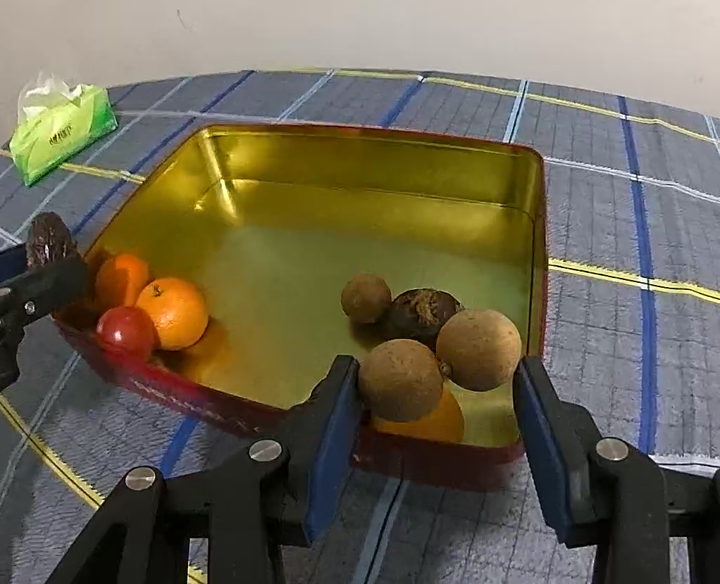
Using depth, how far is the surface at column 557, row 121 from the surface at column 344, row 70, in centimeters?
24

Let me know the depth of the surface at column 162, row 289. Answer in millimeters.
210

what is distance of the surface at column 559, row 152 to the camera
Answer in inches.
12

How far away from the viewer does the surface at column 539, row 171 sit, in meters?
0.21

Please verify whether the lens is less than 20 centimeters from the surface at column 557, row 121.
no

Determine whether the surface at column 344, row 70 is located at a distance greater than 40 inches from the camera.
no

